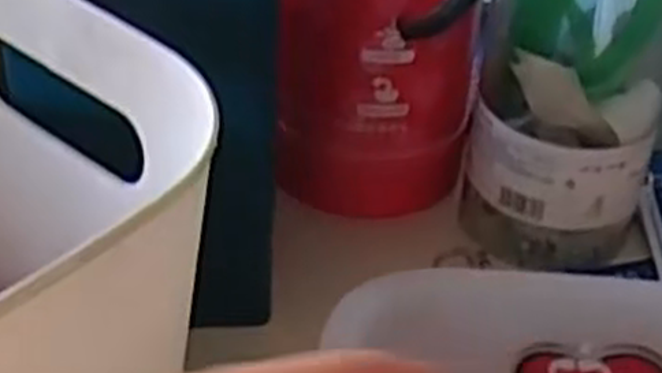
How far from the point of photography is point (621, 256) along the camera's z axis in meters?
0.466

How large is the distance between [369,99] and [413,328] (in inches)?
4.68

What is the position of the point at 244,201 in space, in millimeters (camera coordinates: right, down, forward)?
(-29, 5, 377)

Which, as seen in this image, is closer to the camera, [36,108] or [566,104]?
[36,108]

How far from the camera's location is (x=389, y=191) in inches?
18.32

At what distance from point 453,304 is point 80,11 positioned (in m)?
0.148

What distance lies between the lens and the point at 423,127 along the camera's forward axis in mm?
447

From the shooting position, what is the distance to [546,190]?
1.392 ft

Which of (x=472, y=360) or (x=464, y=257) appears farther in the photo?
(x=464, y=257)

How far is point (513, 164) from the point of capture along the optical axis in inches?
16.80

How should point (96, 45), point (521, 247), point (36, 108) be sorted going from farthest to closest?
point (521, 247) → point (36, 108) → point (96, 45)

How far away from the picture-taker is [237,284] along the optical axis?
1.299ft

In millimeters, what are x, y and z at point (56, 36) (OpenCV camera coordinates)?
(-76, -42, 311)

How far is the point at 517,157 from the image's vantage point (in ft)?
1.389

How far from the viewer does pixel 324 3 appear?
1.365 ft

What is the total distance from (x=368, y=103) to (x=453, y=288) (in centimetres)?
10.9

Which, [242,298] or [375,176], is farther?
[375,176]

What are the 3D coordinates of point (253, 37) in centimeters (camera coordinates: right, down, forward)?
(-2.4, -4.7, 34.6)

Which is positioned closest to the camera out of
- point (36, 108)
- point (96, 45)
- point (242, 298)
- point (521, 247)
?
point (96, 45)

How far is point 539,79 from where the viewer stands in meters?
0.423

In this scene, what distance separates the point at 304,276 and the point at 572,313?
0.123 metres

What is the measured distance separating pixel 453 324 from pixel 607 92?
128mm

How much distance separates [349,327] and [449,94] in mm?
136
